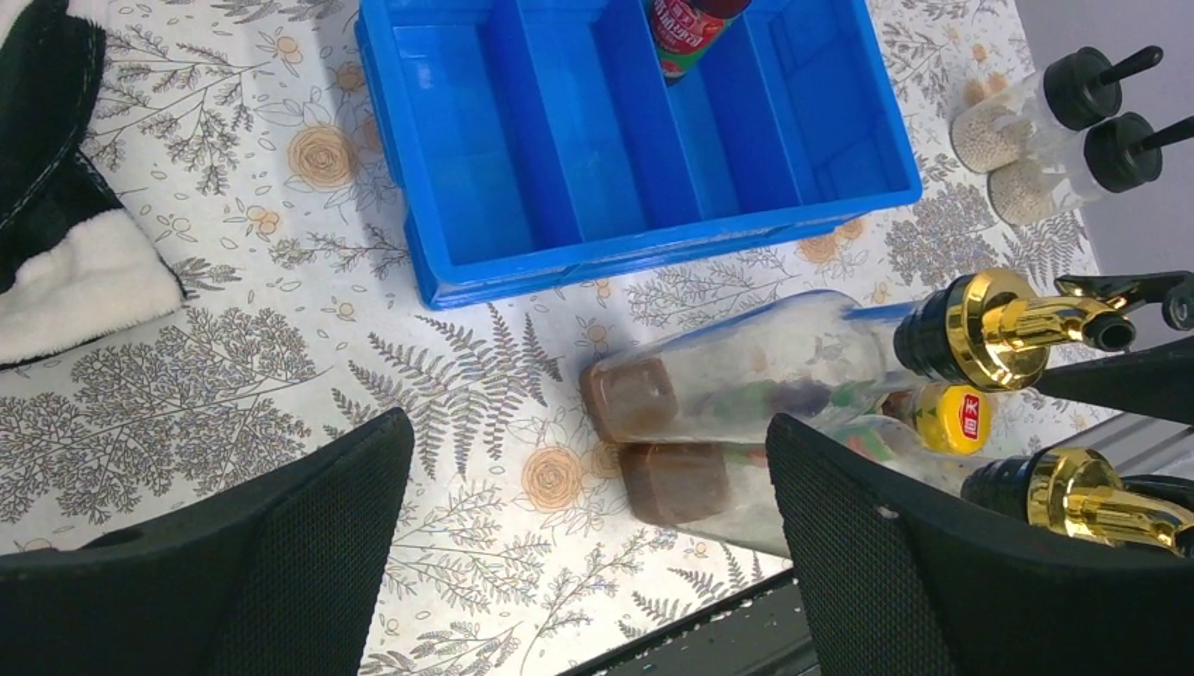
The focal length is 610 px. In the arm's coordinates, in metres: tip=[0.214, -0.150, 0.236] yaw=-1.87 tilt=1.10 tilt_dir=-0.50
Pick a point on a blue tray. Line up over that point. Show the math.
Blue tray: pixel (586, 172)
Going straight down, the gripper lands at: (452, 444)
Error right in the image ≈ 0.081 m
Error up in the image ≈ 0.185 m
Image right, in the arm's axes = (cos(yaw), sin(yaw)) = (cos(-1.87), sin(-1.87)) = (-0.295, -0.956)
Image up, in the arm's axes = (-sin(yaw), cos(yaw)) = (0.956, -0.295)
Move = error right · image right + error up · image up = 0.081 · (-0.295, -0.956) + 0.185 · (0.956, -0.295) = (0.153, -0.132) m
Target = tip + move = (0.214, -0.150) + (0.153, -0.132) = (0.367, -0.282) m
Distance to move = √(0.153² + (-0.132)²) = 0.202 m
Lined up already (within 0.02 m)? 0.202 ≥ 0.02, so no
